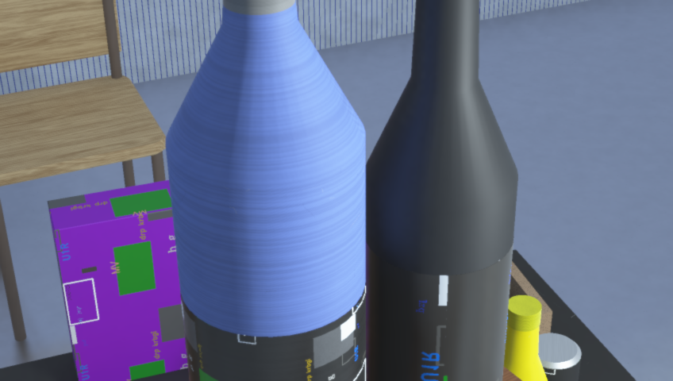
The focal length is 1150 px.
In this image, is the box seen at 121,282 over 2 m away from the camera? (Y/N)
N.
the depth at the surface at 48,51?
2.9 m.
Depth of the surface at 48,372 from the viewer?
1.3 m.
Find the difference in distance from the camera, the surface at 53,202 versus the surface at 375,174.
0.6 m.
